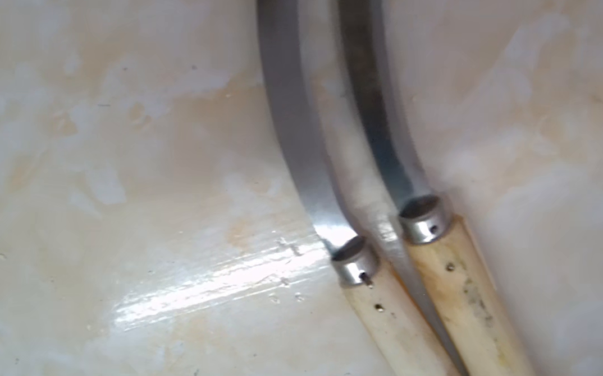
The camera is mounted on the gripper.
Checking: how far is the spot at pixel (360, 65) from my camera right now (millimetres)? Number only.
134
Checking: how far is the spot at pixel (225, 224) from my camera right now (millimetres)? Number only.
154
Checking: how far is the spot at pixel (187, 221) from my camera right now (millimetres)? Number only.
153
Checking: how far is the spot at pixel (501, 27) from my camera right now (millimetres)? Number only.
138
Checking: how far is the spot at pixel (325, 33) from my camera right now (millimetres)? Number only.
135
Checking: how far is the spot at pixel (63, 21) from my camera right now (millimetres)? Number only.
130
